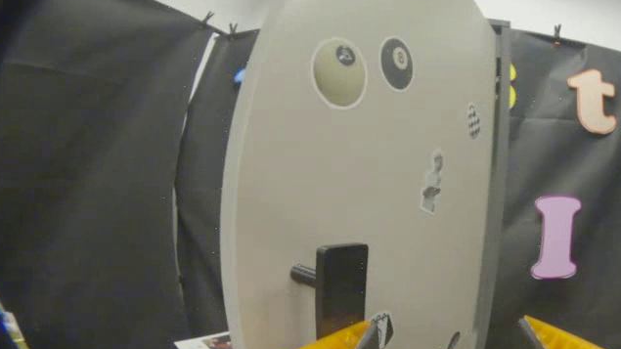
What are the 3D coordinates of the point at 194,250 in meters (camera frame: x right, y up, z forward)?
(-0.491, -0.318, 1.207)

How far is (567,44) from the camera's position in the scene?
83.4cm

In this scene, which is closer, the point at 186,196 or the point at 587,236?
the point at 587,236

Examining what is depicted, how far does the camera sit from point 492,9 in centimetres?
112.9

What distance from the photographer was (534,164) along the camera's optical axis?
852 mm

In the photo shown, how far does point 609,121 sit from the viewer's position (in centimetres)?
73.2

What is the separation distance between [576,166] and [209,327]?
1.586 metres

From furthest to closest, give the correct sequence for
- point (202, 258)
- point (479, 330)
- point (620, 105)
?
1. point (202, 258)
2. point (620, 105)
3. point (479, 330)

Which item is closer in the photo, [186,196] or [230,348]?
[230,348]

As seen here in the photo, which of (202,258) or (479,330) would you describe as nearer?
(479,330)

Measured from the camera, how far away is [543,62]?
34.41 inches

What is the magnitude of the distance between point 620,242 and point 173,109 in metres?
1.772

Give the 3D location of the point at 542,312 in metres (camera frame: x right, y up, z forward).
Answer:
(0.743, -0.540, 0.770)

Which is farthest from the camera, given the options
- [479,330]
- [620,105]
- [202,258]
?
[202,258]

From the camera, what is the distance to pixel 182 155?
1.265 meters

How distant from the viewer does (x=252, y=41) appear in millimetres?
1261

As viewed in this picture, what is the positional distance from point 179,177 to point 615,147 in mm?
1647

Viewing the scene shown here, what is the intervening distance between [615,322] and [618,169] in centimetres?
66.7

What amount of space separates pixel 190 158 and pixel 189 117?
0.656 feet

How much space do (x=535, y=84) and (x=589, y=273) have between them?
0.803m

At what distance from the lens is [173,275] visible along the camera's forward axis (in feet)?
3.923

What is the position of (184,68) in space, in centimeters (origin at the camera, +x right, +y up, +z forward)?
(-57.5, 50.0, 121.8)

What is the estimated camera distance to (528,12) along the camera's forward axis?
1.044 meters
